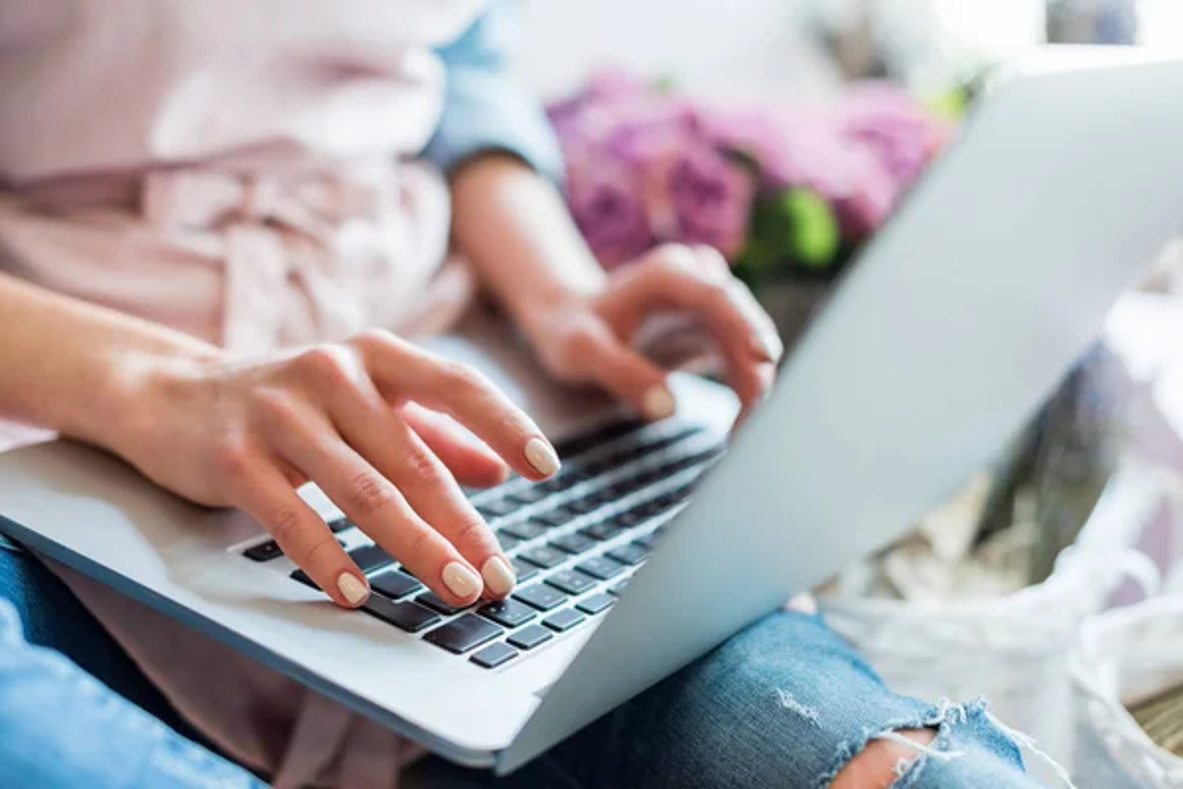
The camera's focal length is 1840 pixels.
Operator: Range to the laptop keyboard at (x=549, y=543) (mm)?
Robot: Maybe 741 mm.
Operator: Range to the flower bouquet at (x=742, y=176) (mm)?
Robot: Maybe 1096 mm.
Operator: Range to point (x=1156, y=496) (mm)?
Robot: Maybe 948 mm.
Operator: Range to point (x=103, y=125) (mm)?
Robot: Maybe 826 mm.
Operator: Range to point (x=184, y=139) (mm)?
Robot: Maybe 833 mm.
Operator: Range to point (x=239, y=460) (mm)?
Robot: Maybe 690 mm.
